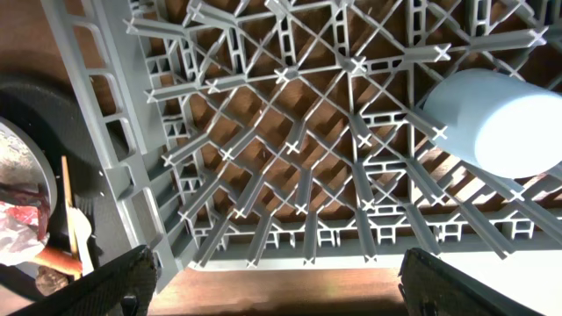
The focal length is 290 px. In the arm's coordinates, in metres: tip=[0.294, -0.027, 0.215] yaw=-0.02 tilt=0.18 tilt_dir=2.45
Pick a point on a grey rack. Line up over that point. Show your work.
Grey rack: pixel (290, 132)
Spot straight below the gripper: (309, 128)
Offset right in the picture ~ -0.019 m
Offset up in the picture ~ -0.002 m
Picture right, in the arm's axes = (cos(yaw), sin(yaw)) = (cos(-0.02), sin(-0.02)) = (1.000, -0.020)
Picture up, in the arm's axes = (-sin(yaw), cos(yaw)) = (0.020, 1.000)
Move = offset right * picture right + offset up * picture up = -0.019 * (1.000, -0.020) + (-0.002) * (0.020, 1.000) = (-0.019, -0.002) m
Target = tip + move = (0.294, -0.027) + (-0.019, -0.002) = (0.275, -0.029) m
Length of the move = sqrt((-0.019)**2 + (-0.002)**2) = 0.019 m
Lined up before the move (within 0.02 m)? 0.019 < 0.02, so yes
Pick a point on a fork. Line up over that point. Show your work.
Fork: pixel (78, 230)
Spot straight below the gripper: (309, 128)
Offset right in the picture ~ -0.316 m
Offset up in the picture ~ -0.157 m
Picture right, in the arm's axes = (cos(yaw), sin(yaw)) = (cos(-0.02), sin(-0.02)) = (1.000, -0.020)
Picture up, in the arm's axes = (-sin(yaw), cos(yaw)) = (0.020, 1.000)
Move = offset right * picture right + offset up * picture up = -0.316 * (1.000, -0.020) + (-0.157) * (0.020, 1.000) = (-0.319, -0.151) m
Target = tip + move = (0.294, -0.027) + (-0.319, -0.151) = (-0.025, -0.178) m
Length of the move = sqrt((-0.319)**2 + (-0.151)**2) = 0.353 m
Lined up before the move (within 0.02 m)? 0.353 >= 0.02, so no
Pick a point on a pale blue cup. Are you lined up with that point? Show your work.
Pale blue cup: pixel (500, 123)
Spot straight below the gripper: (309, 128)
Offset right in the picture ~ 0.124 m
Offset up in the picture ~ 0.028 m
Picture right, in the arm's axes = (cos(yaw), sin(yaw)) = (cos(-0.02), sin(-0.02)) = (1.000, -0.020)
Picture up, in the arm's axes = (-sin(yaw), cos(yaw)) = (0.020, 1.000)
Move = offset right * picture right + offset up * picture up = 0.124 * (1.000, -0.020) + 0.028 * (0.020, 1.000) = (0.125, 0.026) m
Target = tip + move = (0.294, -0.027) + (0.125, 0.026) = (0.419, -0.001) m
Length of the move = sqrt(0.125**2 + 0.026**2) = 0.128 m
Lined up (within 0.02 m)? 0.128 >= 0.02, so no
